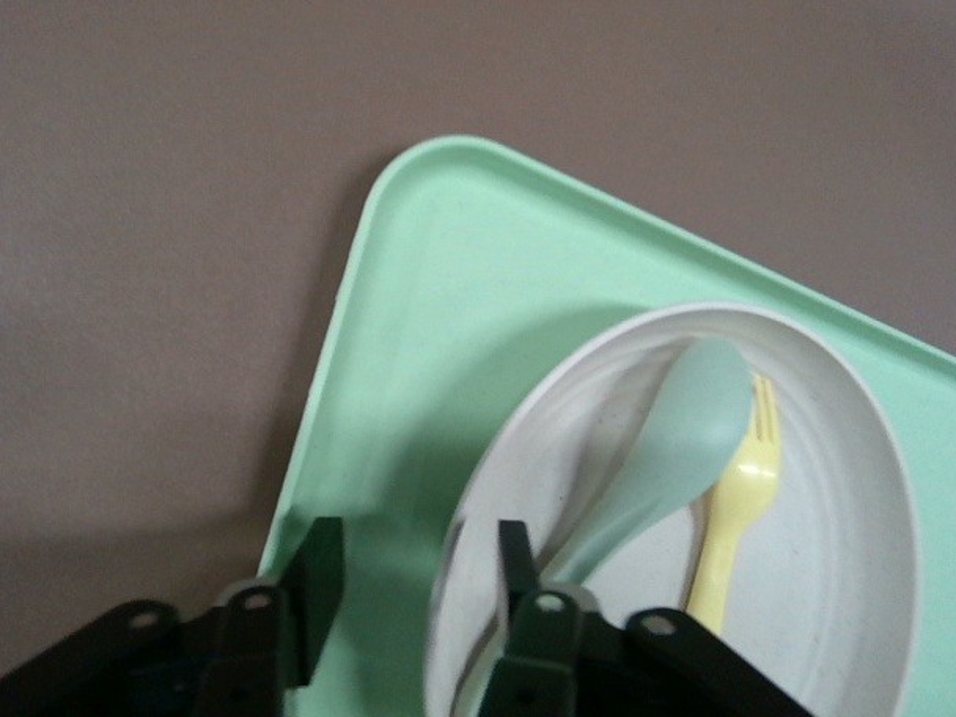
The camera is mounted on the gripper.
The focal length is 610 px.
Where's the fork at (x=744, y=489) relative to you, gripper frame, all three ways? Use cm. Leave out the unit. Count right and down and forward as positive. [+10, -1, +3]
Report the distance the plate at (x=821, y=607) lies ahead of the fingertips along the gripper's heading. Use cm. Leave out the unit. 4
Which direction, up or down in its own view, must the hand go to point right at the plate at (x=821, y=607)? down
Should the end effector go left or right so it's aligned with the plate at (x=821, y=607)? right
